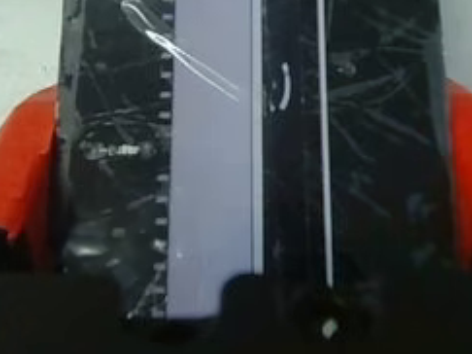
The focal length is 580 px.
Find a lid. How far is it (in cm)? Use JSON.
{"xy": [245, 8], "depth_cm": 10.1}
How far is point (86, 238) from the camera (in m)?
0.095
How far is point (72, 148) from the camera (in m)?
0.098
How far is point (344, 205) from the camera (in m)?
0.093
